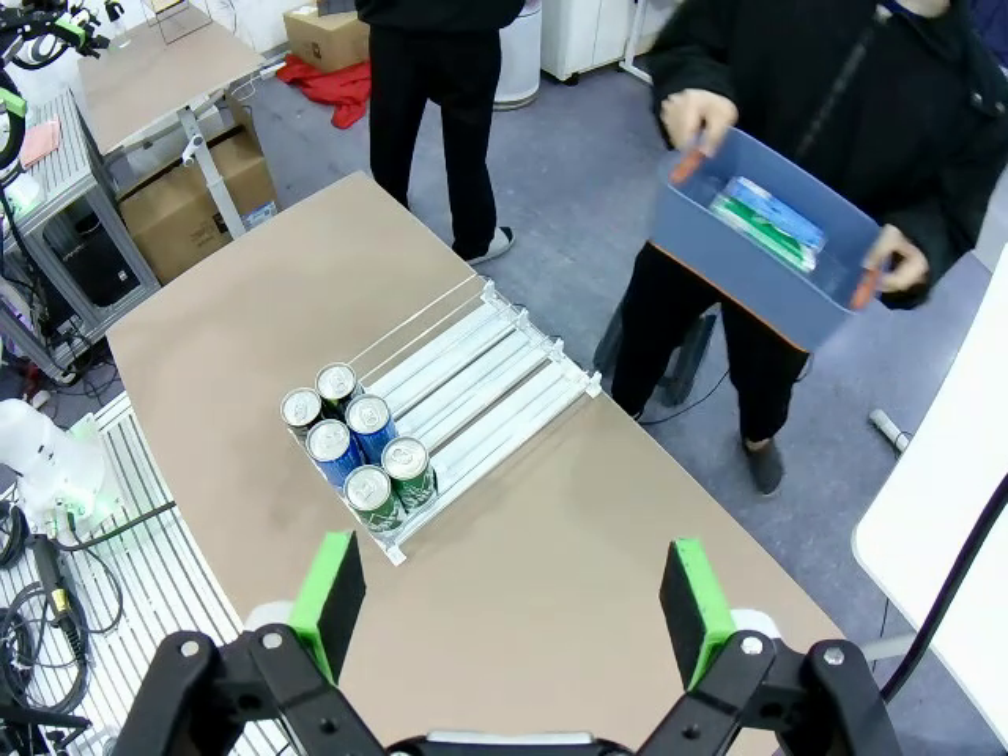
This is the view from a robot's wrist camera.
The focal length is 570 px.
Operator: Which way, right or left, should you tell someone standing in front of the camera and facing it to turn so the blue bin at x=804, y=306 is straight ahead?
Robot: left
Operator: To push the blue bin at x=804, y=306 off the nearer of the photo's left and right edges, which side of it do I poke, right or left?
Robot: left
